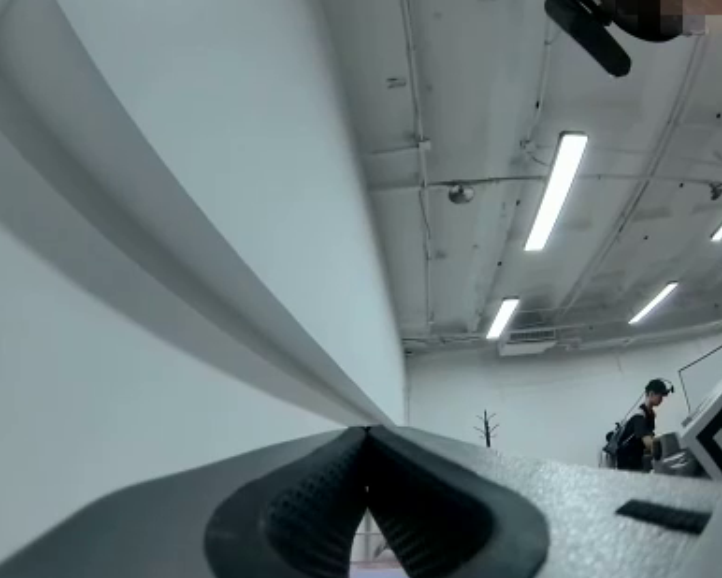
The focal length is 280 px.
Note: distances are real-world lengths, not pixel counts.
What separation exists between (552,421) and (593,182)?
4.31 metres

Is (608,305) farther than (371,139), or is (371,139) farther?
(608,305)

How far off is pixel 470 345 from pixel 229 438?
215.62 inches

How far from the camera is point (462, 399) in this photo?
16.379 feet

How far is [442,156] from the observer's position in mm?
2234

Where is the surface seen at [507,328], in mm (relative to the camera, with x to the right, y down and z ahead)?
(2700, 722, 4840)

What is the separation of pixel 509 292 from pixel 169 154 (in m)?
4.73

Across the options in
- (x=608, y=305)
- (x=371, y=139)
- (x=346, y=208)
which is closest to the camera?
(x=346, y=208)

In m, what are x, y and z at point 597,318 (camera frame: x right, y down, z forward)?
(4.524, 0.569, 4.480)

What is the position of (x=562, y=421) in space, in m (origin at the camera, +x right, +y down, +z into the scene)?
(3.795, 2.507, 4.393)

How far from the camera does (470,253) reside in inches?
129.98

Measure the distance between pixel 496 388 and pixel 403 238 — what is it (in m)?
3.88

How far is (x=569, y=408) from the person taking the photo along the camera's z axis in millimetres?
4471

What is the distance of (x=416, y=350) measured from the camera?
5522 mm

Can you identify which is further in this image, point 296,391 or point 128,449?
point 296,391

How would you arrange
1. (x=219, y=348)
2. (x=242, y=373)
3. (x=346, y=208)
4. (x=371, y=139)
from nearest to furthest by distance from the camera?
(x=219, y=348)
(x=242, y=373)
(x=346, y=208)
(x=371, y=139)

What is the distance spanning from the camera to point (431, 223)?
292.3 centimetres

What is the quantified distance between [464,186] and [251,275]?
202.9 centimetres

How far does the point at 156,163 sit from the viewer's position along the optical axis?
31.6 centimetres

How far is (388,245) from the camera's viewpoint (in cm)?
296.1

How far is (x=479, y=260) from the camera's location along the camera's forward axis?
342.1 centimetres

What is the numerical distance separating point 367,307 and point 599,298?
4.93 meters

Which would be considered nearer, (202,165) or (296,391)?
(202,165)
